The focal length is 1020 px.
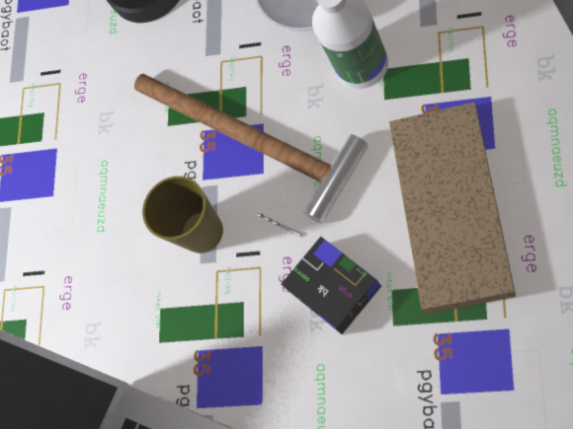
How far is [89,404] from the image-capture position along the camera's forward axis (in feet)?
3.87

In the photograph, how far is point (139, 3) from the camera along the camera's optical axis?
1.36m

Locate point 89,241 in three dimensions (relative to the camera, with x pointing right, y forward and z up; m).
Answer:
(-0.248, 1.302, -0.034)

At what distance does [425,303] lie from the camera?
1.13 metres

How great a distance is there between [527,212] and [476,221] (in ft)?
0.20

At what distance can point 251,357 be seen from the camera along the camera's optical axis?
1192mm

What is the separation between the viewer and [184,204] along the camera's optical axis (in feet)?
4.08

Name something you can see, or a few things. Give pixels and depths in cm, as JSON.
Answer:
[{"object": "bottle", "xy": [349, 37], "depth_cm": 115.4}, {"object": "hammer", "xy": [267, 144], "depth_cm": 124.8}, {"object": "box", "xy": [331, 285], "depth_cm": 116.1}]

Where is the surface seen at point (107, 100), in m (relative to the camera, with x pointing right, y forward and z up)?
(-0.237, 1.364, 0.151)

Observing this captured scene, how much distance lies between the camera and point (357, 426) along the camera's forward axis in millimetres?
1131

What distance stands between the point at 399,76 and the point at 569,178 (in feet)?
0.81

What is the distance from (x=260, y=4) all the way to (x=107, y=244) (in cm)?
35.9

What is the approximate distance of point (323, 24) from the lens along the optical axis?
3.782 feet

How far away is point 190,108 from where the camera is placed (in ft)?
4.25

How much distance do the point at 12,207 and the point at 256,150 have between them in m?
0.34
